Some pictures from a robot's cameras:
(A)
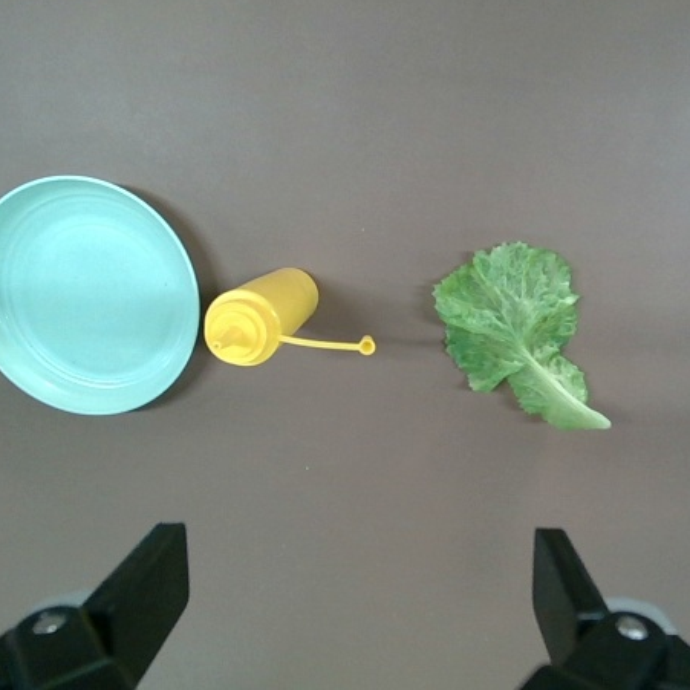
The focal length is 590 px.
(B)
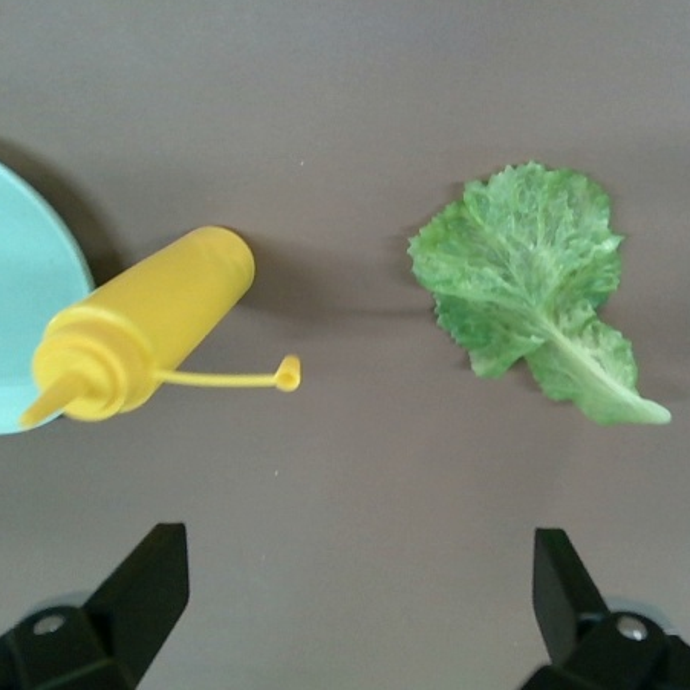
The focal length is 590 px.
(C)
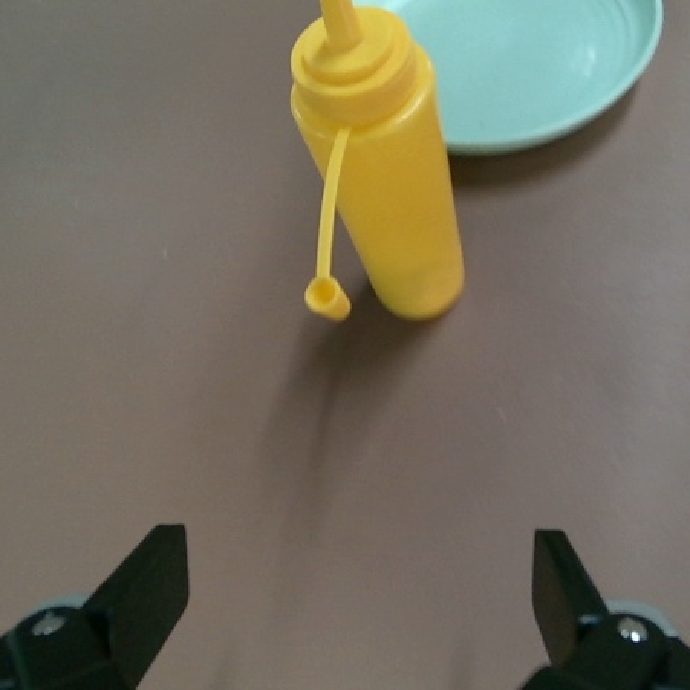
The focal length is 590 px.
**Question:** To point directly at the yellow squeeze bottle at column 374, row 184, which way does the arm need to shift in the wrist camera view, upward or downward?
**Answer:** up

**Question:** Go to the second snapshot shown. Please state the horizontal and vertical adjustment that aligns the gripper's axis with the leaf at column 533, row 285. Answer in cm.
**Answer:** right by 8.3cm, then up by 6.2cm

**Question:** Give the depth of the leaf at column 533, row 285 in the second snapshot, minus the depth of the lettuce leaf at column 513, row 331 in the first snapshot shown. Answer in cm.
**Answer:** -14.6cm

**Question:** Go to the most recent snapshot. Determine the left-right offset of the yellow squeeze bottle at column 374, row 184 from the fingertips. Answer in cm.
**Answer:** right by 0.1cm

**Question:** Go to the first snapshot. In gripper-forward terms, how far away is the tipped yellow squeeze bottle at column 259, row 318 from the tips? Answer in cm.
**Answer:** 19.5cm

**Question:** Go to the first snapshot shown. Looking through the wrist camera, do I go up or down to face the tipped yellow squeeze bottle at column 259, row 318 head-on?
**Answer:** up

